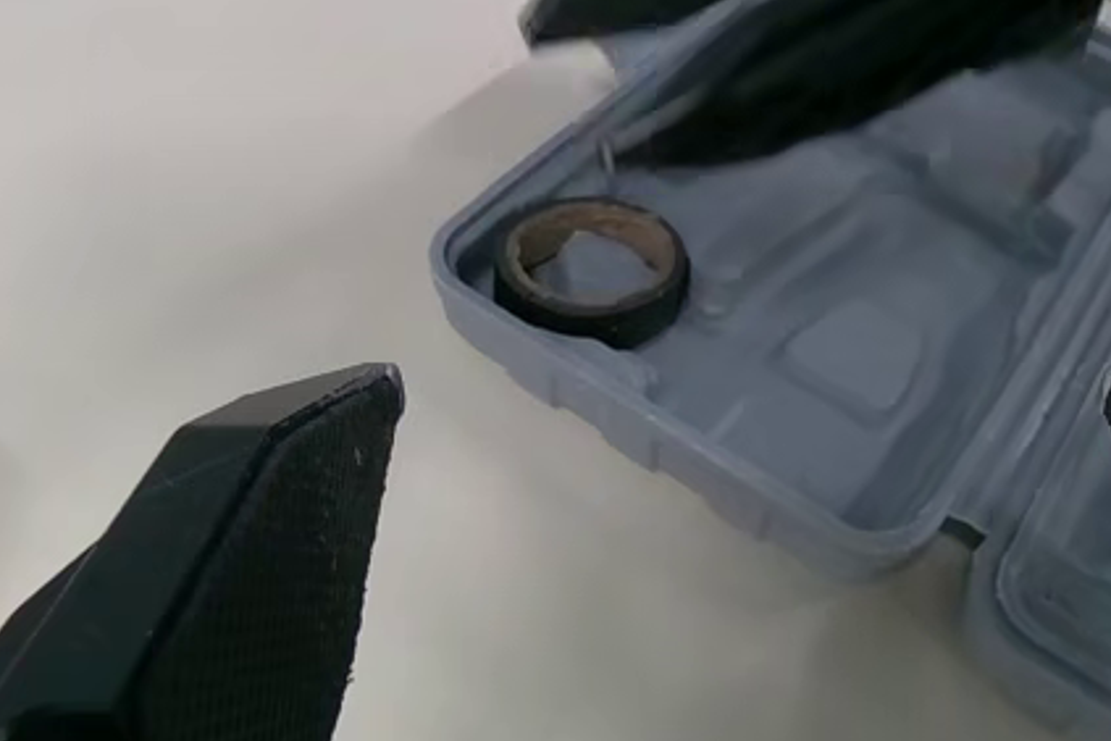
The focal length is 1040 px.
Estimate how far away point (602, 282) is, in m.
0.233
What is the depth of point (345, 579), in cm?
8.7
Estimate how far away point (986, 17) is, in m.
0.167
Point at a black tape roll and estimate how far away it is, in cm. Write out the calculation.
Location: (623, 321)
Edges: (501, 244), (686, 292)
Span in pixels = √((686 − 501)² + (292 − 244)²) = 191 px
Physical span ≈ 4.2 cm
Distance = focal length × physical span / span in pixels = 1040 × 4.2 / 191 = 22.9 cm
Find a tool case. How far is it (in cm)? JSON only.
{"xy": [923, 287], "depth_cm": 24.5}
